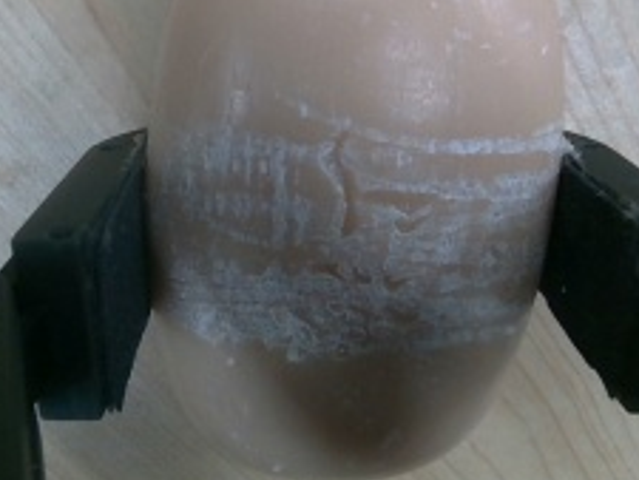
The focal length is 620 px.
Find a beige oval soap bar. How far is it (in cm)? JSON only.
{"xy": [353, 160], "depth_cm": 6.9}
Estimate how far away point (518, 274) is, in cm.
8.0
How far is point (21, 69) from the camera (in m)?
0.103
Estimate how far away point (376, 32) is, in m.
0.067
